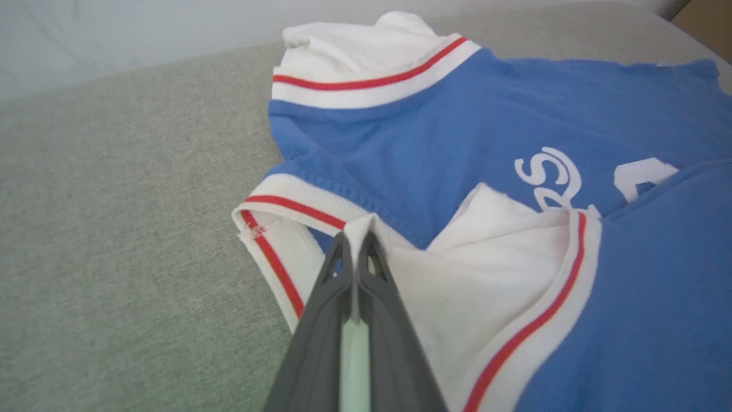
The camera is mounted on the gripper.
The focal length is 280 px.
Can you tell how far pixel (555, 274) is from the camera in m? about 0.116m
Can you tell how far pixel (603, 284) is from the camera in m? about 0.117m
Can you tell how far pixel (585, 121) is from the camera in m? about 0.192m
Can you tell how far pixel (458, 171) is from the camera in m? about 0.155m
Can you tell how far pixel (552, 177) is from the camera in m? about 0.165m
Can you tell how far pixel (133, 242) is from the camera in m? about 0.125m
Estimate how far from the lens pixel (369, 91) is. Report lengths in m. about 0.166m
